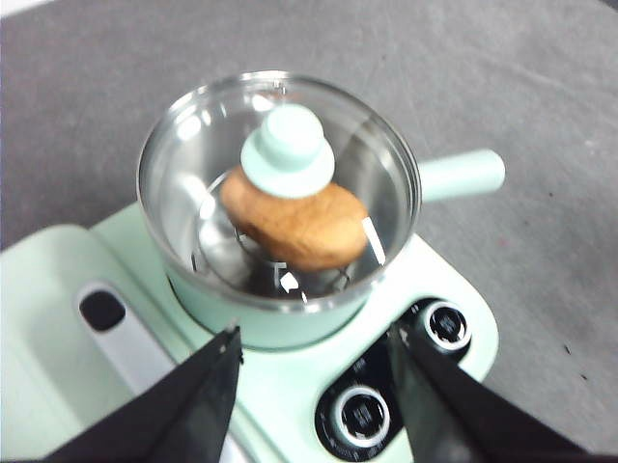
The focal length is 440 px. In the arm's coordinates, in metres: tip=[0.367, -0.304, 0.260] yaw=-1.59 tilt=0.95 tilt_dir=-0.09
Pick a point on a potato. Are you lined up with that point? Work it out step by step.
Potato: at (300, 227)
Where the gripper would land, going straight down: (290, 437)
Offset right in the picture ≈ -0.003 m
Offset up in the picture ≈ 0.085 m
Picture right, in the arm's axes = (cos(yaw), sin(yaw)) = (cos(-1.59), sin(-1.59)) = (-0.019, -1.000)
Picture up, in the arm's axes = (-sin(yaw), cos(yaw)) = (1.000, -0.019)
Move = offset right × picture right + offset up × picture up = -0.003 × (-0.019, -1.000) + 0.085 × (1.000, -0.019) = (0.085, 0.001) m
Target = tip + move = (0.367, -0.304) + (0.085, 0.001) = (0.452, -0.303) m
Length of the move = √(0.085² + 0.001²) = 0.085 m
Lined up (within 0.02 m)? 0.085 ≥ 0.02, so no
